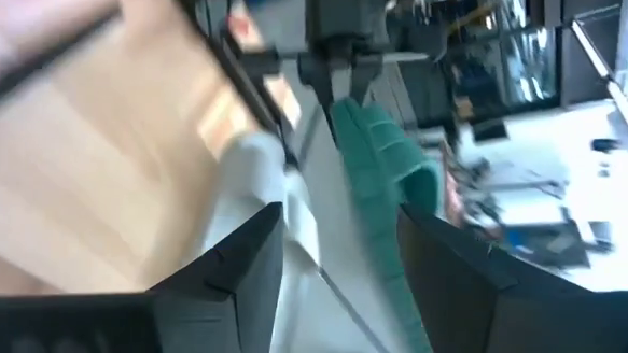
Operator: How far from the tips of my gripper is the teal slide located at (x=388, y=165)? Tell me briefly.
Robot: Around 12.0 centimetres, I'd say.
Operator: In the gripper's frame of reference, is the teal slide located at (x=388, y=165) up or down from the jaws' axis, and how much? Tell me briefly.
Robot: Shift 2.8 centimetres down.
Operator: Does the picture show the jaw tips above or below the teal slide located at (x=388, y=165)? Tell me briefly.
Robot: In the picture, the jaw tips are below the teal slide located at (x=388, y=165).
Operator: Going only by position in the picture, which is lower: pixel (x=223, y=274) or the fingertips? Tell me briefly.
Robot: In the picture, pixel (x=223, y=274) appears lower than the fingertips.
